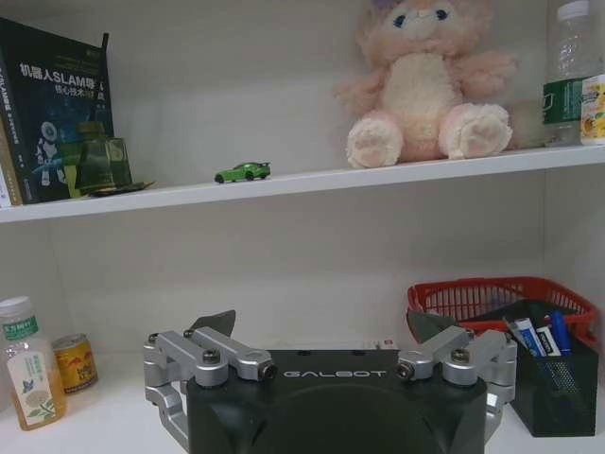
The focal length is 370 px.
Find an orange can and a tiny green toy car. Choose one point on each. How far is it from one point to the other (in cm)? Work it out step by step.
Orange can: pixel (77, 361), depth ≈ 65.4 cm
Tiny green toy car: pixel (243, 172), depth ≈ 50.5 cm
Difference across the image ≈ 44.7 cm
Depth difference = 65.4 - 50.5 = 14.9 cm
Straight-line distance = sqrt(difference across the image^2 + depth difference^2) = sqrt(44.7^2 + 14.9^2) = 47.1 cm
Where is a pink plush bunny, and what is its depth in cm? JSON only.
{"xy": [430, 85], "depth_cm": 50.9}
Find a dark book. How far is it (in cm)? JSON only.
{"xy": [52, 108], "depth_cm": 58.1}
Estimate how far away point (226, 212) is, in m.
0.72
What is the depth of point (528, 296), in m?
0.67
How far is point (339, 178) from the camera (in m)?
0.44
